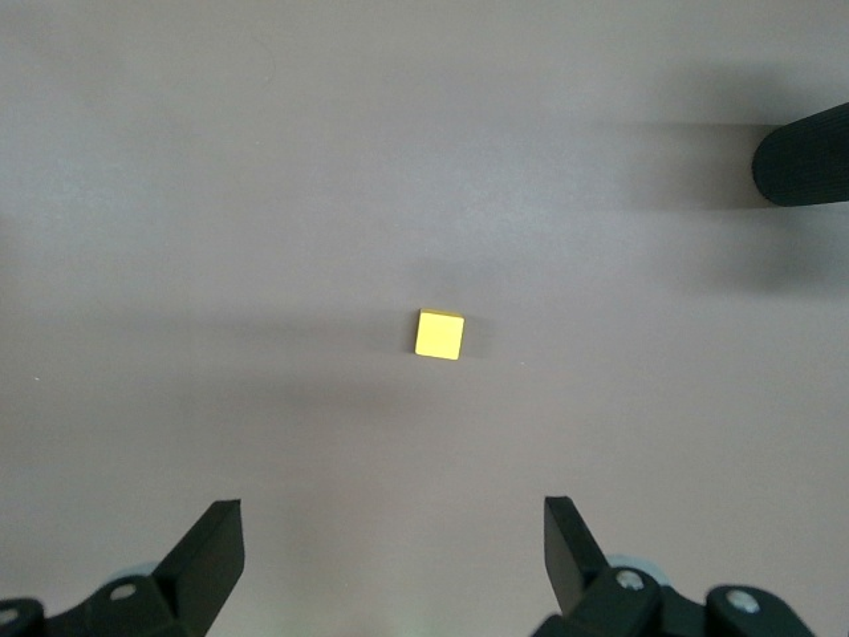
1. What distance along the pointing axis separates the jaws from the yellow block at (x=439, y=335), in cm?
About 42.7 cm.
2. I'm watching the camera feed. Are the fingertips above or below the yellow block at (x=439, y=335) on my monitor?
The fingertips appear below the yellow block at (x=439, y=335) in the photo.
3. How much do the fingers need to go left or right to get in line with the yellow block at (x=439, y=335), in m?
That's 0.029 m to the right.
